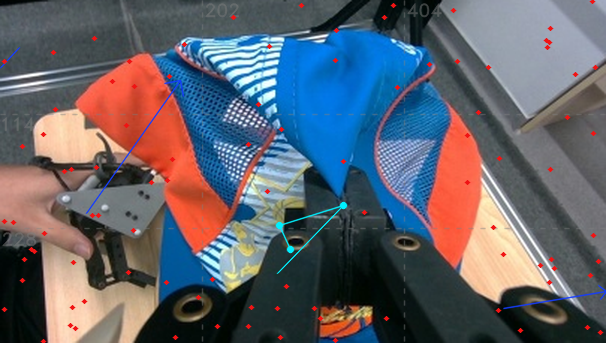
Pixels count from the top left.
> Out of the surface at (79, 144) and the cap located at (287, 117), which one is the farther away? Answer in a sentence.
For the surface at (79, 144) versus the cap located at (287, 117), the deeper object is the surface at (79, 144).
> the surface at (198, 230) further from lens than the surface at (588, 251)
No.
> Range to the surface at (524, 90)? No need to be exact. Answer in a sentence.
Relative to the camera, the surface at (524, 90) sits at a depth of 1334 millimetres.
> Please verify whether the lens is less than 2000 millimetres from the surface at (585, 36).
Yes.
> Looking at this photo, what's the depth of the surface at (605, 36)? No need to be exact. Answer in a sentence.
The surface at (605, 36) is at a depth of 1051 millimetres.
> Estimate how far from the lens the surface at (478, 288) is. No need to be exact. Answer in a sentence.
The z-distance from the camera to the surface at (478, 288) is 437 millimetres.
